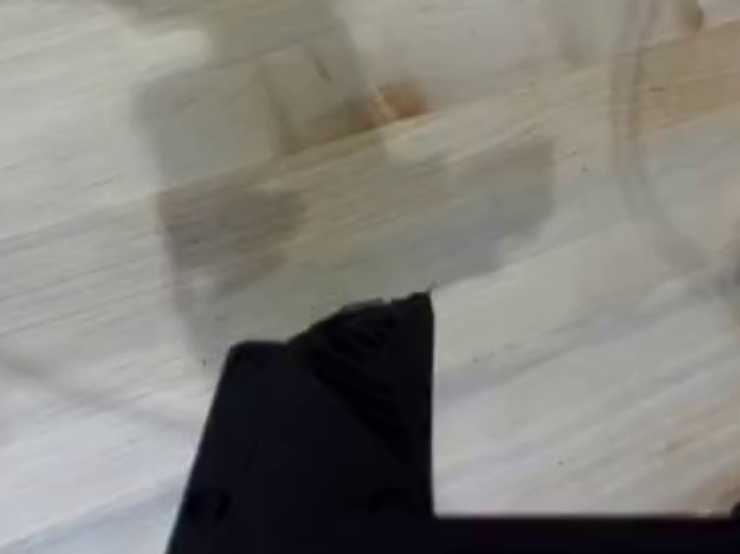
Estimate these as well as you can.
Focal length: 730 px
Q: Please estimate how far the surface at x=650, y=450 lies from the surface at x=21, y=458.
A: The surface at x=650, y=450 and the surface at x=21, y=458 sit about 35.5 centimetres from each other.
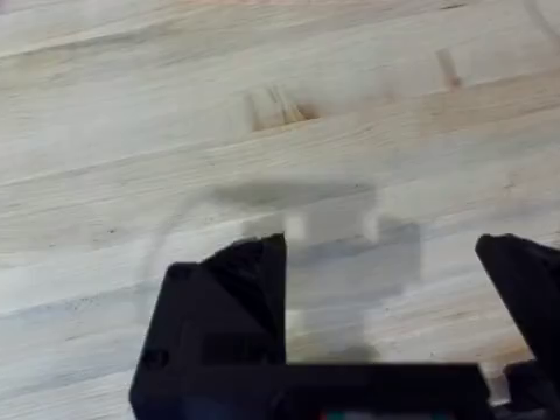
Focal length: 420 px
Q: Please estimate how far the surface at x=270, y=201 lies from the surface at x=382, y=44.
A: The surface at x=270, y=201 and the surface at x=382, y=44 sit about 21.6 centimetres from each other.
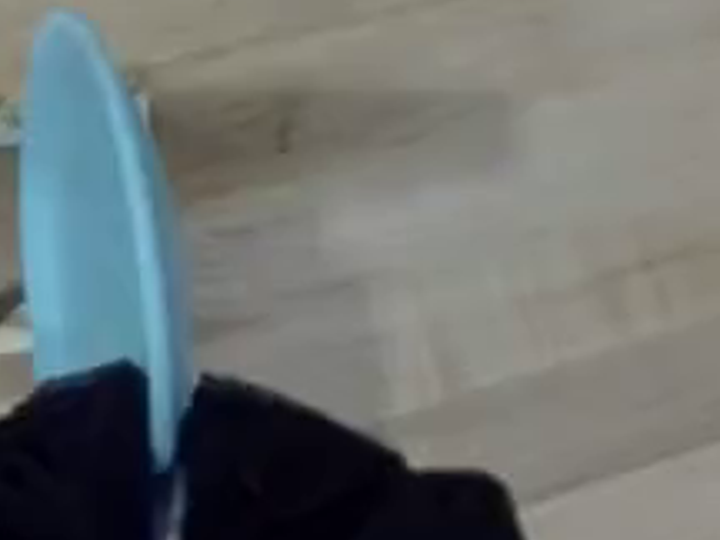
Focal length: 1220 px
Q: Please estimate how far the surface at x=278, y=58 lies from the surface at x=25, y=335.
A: The surface at x=278, y=58 and the surface at x=25, y=335 sit about 13.4 centimetres from each other.
